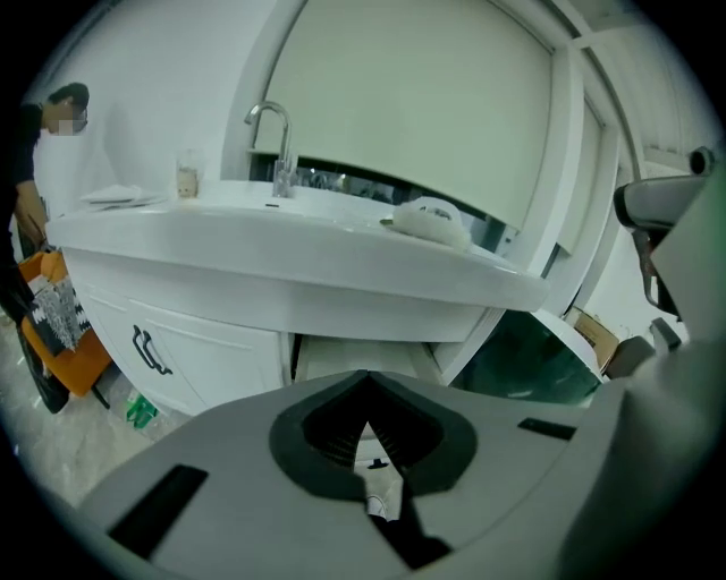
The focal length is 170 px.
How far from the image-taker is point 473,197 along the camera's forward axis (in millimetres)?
738

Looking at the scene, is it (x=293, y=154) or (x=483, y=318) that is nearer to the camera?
(x=483, y=318)

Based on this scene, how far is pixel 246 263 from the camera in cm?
12.2

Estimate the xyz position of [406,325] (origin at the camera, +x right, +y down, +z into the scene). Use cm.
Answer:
(5.4, 4.9, 21.7)

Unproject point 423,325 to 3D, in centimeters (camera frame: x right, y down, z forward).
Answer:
(7.9, 5.0, 22.3)

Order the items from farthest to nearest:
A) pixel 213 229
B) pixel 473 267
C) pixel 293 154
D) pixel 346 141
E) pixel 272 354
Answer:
pixel 346 141
pixel 293 154
pixel 272 354
pixel 473 267
pixel 213 229

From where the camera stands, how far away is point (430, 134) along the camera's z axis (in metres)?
0.575

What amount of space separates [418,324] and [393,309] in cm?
5.0

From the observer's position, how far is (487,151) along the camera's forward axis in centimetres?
61.5

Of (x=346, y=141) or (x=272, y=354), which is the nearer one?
(x=272, y=354)

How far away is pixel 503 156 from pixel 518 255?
0.607 m

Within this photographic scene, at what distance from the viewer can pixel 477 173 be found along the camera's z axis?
0.676 meters

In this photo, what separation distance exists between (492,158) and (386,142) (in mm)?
576

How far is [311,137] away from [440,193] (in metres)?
0.626

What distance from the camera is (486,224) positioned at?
1.125 metres

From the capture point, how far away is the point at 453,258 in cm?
14.7

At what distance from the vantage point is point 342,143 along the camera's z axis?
22.46 inches
